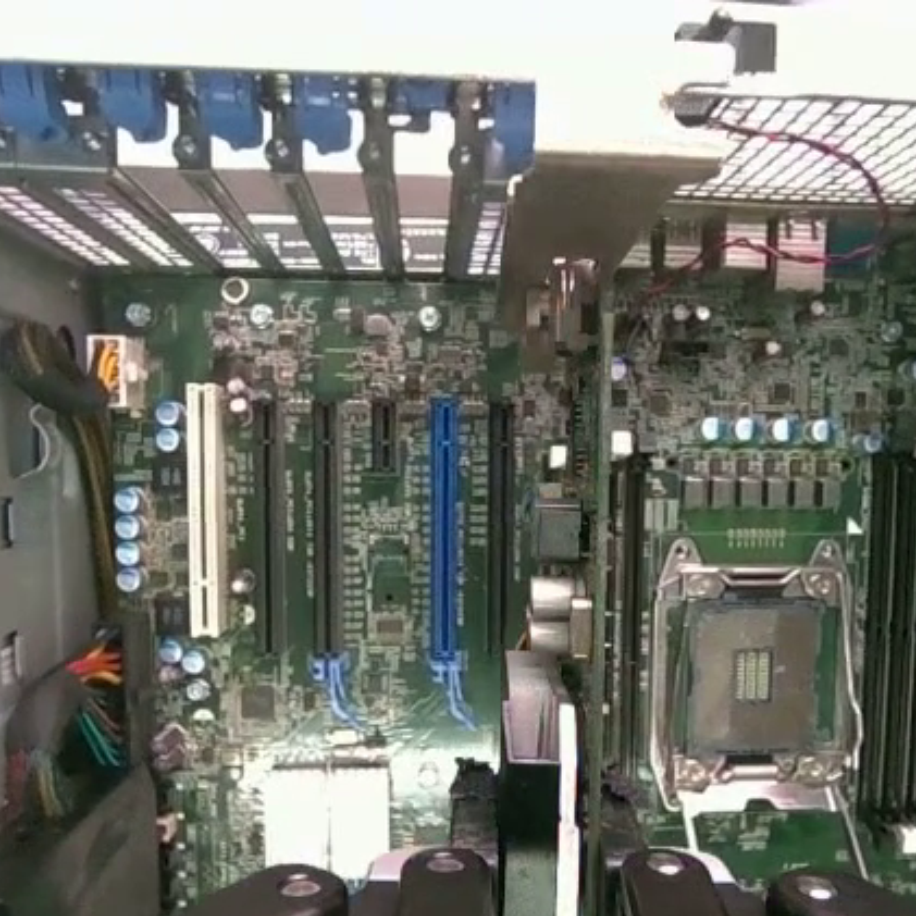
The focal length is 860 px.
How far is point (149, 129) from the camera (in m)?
0.181
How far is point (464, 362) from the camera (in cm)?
30.5
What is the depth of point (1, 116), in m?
0.177
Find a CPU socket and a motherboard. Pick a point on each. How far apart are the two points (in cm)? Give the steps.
CPU socket: at (753, 708), depth: about 32.1 cm
Motherboard: at (357, 477), depth: about 30.4 cm
Gap across the image: about 16.9 cm
Depth gap = 32.1 - 30.4 = 1.7 cm
Distance = sqrt(gap across the image^2 + depth gap^2) = sqrt(16.9^2 + 1.7^2) = 17.0 cm
